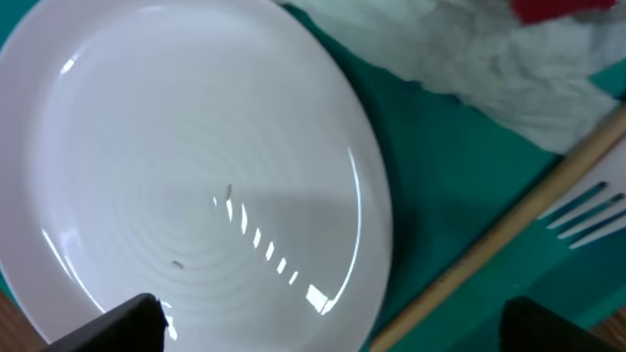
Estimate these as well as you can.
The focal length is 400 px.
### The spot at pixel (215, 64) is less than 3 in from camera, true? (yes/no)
No

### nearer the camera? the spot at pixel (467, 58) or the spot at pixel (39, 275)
The spot at pixel (467, 58) sits closer.

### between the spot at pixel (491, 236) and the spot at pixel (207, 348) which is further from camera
The spot at pixel (207, 348) is further away.

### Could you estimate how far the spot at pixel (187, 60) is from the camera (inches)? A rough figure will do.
Maybe 6 in.

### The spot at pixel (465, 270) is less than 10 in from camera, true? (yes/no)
Yes

